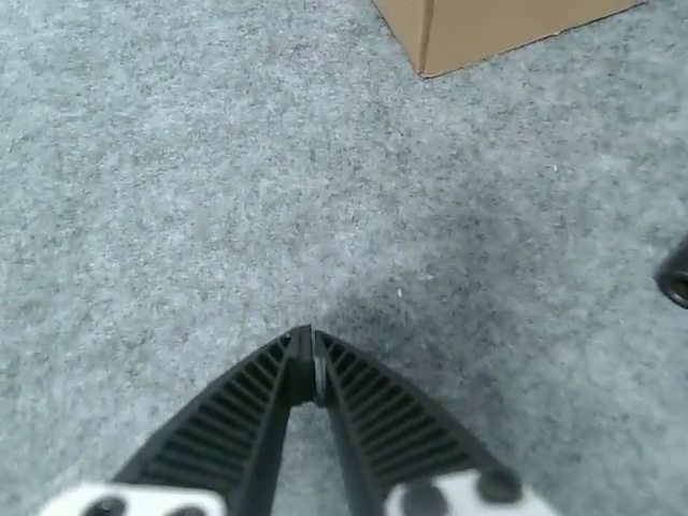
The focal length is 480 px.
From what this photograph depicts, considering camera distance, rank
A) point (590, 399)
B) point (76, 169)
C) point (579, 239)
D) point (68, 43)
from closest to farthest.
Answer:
1. point (590, 399)
2. point (579, 239)
3. point (76, 169)
4. point (68, 43)

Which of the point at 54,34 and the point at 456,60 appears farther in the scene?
the point at 54,34

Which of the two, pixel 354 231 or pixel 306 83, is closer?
pixel 354 231

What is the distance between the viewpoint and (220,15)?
235 millimetres

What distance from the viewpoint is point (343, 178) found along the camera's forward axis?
19.6cm

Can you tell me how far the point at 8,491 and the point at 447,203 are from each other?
0.18 meters

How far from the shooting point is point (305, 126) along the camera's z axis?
20.7cm

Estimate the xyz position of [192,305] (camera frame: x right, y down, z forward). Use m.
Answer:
(-0.054, 0.017, 0.177)

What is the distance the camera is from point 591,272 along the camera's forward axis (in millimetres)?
176

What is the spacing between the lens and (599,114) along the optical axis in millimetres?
203

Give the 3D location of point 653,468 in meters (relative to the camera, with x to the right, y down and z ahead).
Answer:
(0.096, 0.065, 0.150)

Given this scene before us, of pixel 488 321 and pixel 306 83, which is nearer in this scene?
pixel 488 321

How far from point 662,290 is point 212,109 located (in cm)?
19.1

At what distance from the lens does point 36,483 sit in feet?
0.51

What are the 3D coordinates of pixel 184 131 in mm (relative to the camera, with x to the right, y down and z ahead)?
(-68, -54, 208)

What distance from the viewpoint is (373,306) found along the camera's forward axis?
17.4cm

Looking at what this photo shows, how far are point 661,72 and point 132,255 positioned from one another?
234 millimetres

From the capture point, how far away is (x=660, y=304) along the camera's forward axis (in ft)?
0.56

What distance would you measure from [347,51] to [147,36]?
3.78 inches

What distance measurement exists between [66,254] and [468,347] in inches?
6.07

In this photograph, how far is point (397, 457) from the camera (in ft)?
0.27

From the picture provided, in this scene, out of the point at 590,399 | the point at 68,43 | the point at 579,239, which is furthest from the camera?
the point at 68,43

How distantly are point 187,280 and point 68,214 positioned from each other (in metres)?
0.06
